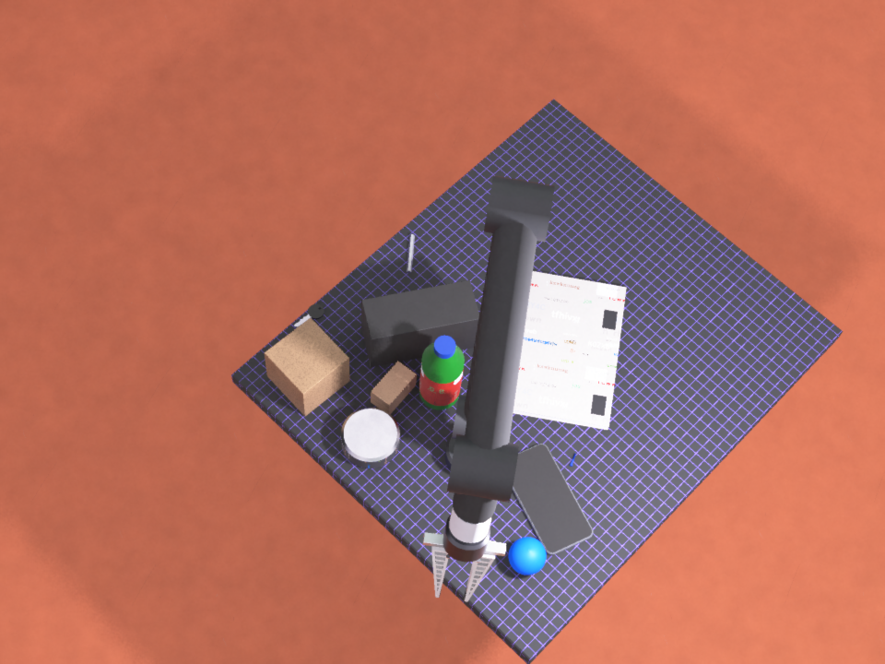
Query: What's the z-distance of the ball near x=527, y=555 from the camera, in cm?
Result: 197 centimeters.
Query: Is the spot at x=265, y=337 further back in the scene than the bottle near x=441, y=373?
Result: Yes.
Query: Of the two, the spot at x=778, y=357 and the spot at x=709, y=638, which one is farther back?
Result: The spot at x=709, y=638.
